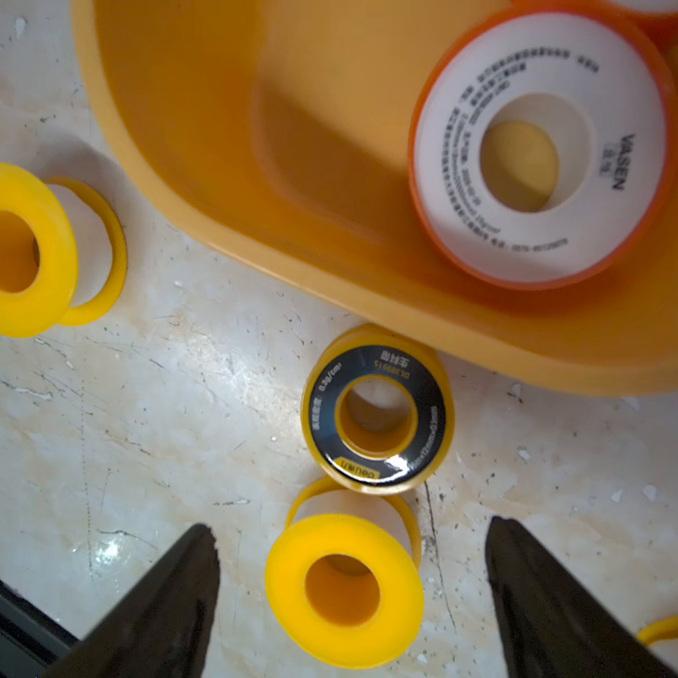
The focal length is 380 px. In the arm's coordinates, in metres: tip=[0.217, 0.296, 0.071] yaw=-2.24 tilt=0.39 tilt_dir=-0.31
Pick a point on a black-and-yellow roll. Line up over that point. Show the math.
Black-and-yellow roll: pixel (375, 460)
Going straight down, the gripper lands at: (373, 466)
Offset right in the image ≈ 0.000 m
Offset up in the image ≈ 0.003 m
Image right, in the arm's axes = (cos(yaw), sin(yaw)) = (cos(-2.24), sin(-2.24)) = (-0.620, -0.784)
Image up, in the arm's axes = (-sin(yaw), cos(yaw)) = (0.784, -0.620)
Move = offset right × image right + offset up × image up = 0.000 × (-0.620, -0.784) + 0.003 × (0.784, -0.620) = (0.002, -0.002) m
Target = tip + move = (0.217, 0.296) + (0.002, -0.002) = (0.219, 0.294) m
Distance to move = √(0.002² + (-0.002)²) = 0.003 m
Already lined up (within 0.02 m)? 0.003 < 0.02, so yes
